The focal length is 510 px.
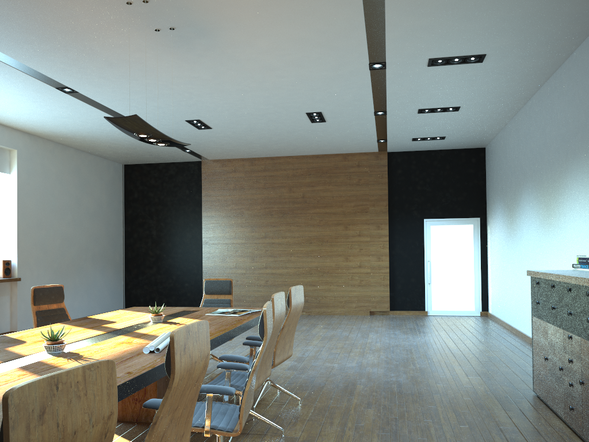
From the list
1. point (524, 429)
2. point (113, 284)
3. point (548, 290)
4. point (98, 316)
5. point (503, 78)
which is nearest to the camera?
point (524, 429)

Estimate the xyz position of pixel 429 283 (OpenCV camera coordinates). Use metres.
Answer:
(3.04, 0.87, 11.42)

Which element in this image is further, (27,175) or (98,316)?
(27,175)

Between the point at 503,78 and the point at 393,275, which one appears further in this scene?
the point at 393,275

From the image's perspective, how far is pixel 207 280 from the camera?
6.57m

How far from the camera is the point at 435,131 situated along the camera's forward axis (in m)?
9.69

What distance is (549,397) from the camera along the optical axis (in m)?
4.57

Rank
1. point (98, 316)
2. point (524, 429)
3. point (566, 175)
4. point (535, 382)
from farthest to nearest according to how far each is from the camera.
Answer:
point (566, 175) > point (98, 316) > point (535, 382) > point (524, 429)

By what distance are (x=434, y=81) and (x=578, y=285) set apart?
3.91 m

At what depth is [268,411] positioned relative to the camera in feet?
15.2

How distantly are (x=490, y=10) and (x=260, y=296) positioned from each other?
840cm

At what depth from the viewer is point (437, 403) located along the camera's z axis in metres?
4.80

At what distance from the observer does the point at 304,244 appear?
1185 cm

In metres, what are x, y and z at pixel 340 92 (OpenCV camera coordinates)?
(0.66, -2.17, 7.25)

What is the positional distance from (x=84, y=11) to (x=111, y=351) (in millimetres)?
3294

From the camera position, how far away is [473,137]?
10222 millimetres

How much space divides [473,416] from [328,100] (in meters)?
4.97

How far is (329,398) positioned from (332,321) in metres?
5.64

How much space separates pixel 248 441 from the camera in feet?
12.8

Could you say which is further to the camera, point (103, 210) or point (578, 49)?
point (103, 210)

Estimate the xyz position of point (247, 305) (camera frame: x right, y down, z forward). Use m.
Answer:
(-1.13, 1.45, 12.08)

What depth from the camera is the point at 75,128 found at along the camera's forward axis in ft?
29.8

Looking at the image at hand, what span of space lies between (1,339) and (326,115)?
19.8 ft
